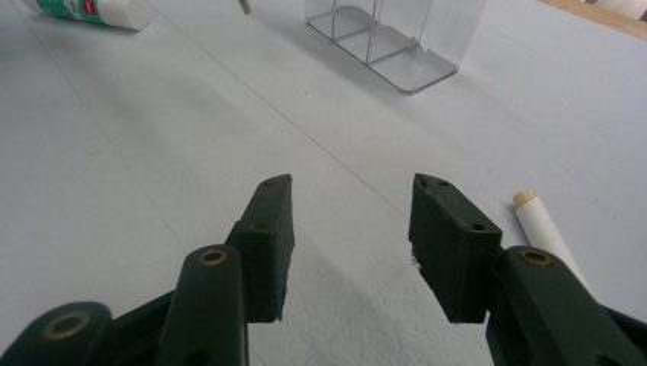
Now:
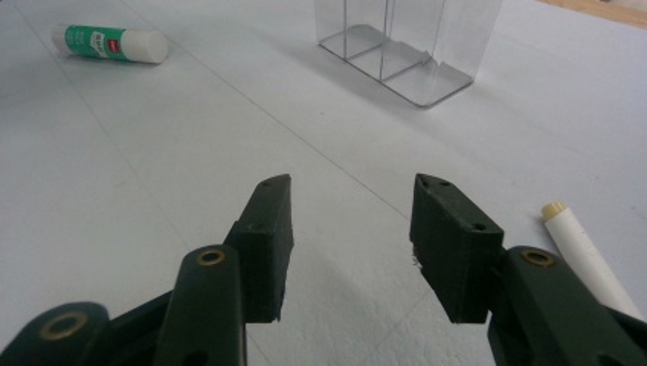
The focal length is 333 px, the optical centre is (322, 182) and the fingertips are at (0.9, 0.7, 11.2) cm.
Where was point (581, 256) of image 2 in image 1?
[547, 242]
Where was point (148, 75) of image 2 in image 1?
[127, 42]
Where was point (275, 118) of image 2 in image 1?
[259, 94]
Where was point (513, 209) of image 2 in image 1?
[487, 196]
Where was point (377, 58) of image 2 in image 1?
[365, 41]
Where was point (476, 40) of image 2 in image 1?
[463, 30]
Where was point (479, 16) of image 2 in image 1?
[468, 5]
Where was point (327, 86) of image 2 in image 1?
[313, 65]
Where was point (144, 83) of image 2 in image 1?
[122, 50]
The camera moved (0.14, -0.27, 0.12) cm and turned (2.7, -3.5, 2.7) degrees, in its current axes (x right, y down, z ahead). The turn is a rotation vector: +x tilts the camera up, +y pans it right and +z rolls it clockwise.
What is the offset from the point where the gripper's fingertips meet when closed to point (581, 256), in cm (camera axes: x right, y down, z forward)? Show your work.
In image 1: (547, 242)
Lens distortion: small
Without the rotation = (547, 242) rotated by (-2.7, 3.5, -2.7) degrees = (583, 250)
Disparity in y = 250 - 256 = -6 px, too small to triangulate
Depth by eye ≈ 14.2 cm
Right of the camera ≈ 11.2 cm
Down from the camera ≈ 3.2 cm
Offset = (right, down, depth) - fingertips = (11.2, 3.2, 14.2) - (0.9, 0.7, 11.2) = (10.3, 2.5, 3.0) cm
Between the fingers? no
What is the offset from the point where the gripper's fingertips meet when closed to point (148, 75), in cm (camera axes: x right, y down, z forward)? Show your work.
In image 1: (127, 42)
Lens distortion: small
Without the rotation = (127, 42) rotated by (-2.7, 3.5, -2.7) degrees = (151, 73)
Disparity in x = 151 - 148 = 3 px, too small to triangulate
Depth by eye ≈ 27.0 cm
Right of the camera ≈ -14.2 cm
Down from the camera ≈ -8.8 cm
Offset = (right, down, depth) - fingertips = (-14.2, -8.8, 27.0) - (0.9, 0.7, 11.2) = (-15.1, -9.5, 15.8) cm
Between the fingers? no
